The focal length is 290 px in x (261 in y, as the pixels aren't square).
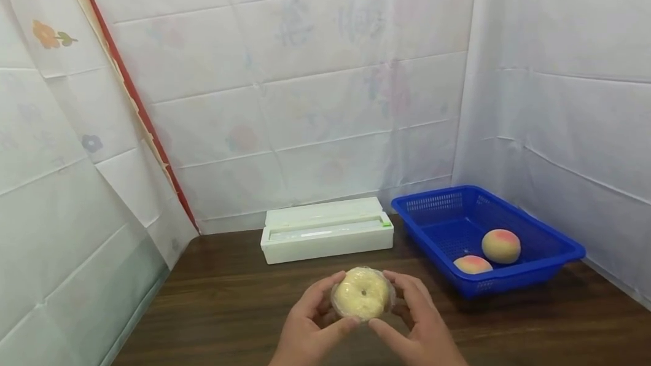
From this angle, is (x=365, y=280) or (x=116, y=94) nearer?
(x=365, y=280)

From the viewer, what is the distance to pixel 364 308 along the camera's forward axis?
388 millimetres

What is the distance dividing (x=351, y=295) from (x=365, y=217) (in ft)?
1.39

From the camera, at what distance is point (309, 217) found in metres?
0.83

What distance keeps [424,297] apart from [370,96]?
578mm

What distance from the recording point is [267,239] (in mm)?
760

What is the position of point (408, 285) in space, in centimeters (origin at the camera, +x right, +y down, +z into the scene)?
(11.1, 15.3, 39.6)

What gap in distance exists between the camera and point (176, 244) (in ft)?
2.80

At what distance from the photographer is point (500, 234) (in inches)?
26.73

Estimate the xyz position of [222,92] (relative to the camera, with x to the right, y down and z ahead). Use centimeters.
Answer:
(-27.1, -26.3, 74.6)

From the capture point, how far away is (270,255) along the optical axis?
0.75 m

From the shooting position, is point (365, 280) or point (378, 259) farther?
point (378, 259)

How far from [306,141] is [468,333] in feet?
1.98

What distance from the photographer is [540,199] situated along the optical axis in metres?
0.75

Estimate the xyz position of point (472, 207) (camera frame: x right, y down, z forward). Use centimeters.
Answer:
(42.9, 8.0, 84.9)

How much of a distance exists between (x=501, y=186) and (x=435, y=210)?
25.1cm

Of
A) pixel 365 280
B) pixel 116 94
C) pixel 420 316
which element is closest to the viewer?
pixel 420 316

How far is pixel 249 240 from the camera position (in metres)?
0.91

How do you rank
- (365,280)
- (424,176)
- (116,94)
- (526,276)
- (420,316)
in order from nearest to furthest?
1. (420,316)
2. (365,280)
3. (526,276)
4. (116,94)
5. (424,176)

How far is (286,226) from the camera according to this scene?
0.81m

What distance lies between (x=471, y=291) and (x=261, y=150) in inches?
24.86

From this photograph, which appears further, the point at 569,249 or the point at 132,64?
the point at 132,64

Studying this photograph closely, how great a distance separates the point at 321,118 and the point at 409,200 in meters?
0.36
